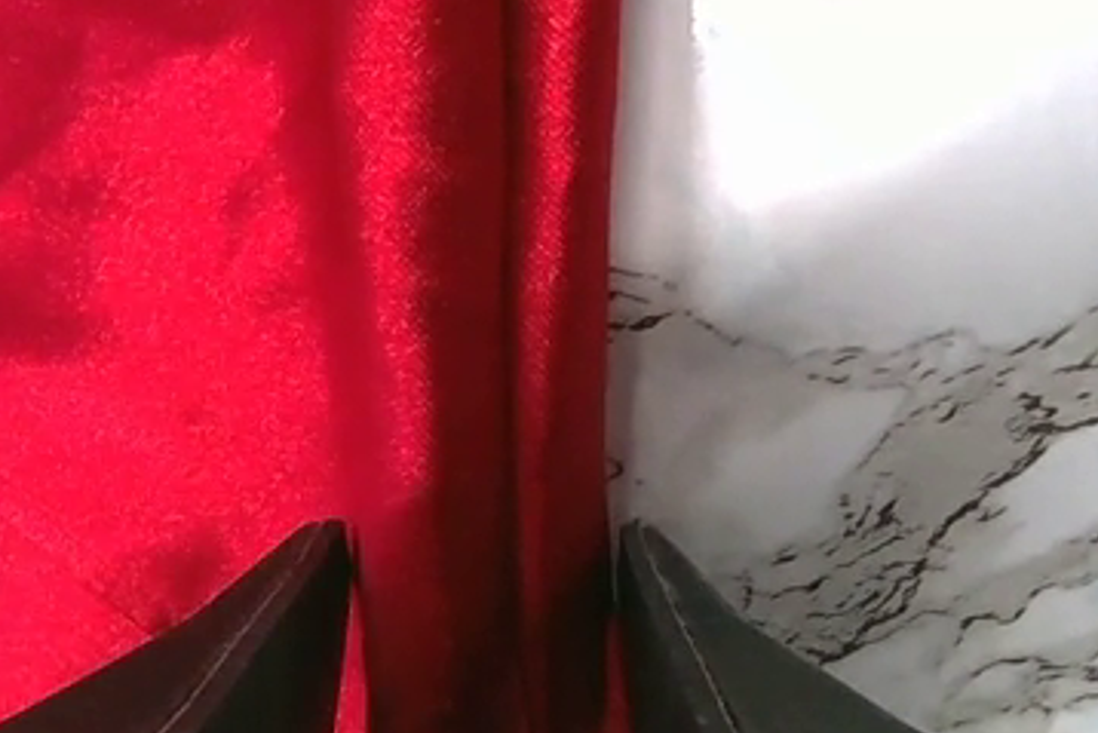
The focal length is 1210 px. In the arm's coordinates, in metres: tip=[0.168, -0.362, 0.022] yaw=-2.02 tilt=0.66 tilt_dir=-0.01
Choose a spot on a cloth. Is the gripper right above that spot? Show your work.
Cloth: at (78, 62)
Spot straight below the gripper: (481, 558)
Gap right in the image ≈ -0.055 m
Gap up in the image ≈ 0.060 m
Image right, in the arm's axes = (cos(yaw), sin(yaw)) = (cos(-2.02), sin(-2.02)) = (-0.434, -0.901)
Image up, in the arm's axes = (-sin(yaw), cos(yaw)) = (0.901, -0.434)
Move = gap right × image right + gap up × image up = -0.055 × (-0.434, -0.901) + 0.060 × (0.901, -0.434) = (0.078, 0.024) m
New position = tip + move = (0.168, -0.362) + (0.078, 0.024) = (0.246, -0.338) m
Length of the move = √(0.078² + 0.024²) = 0.082 m
Lined up (within 0.02 m)? 0.082 ≥ 0.02, so no
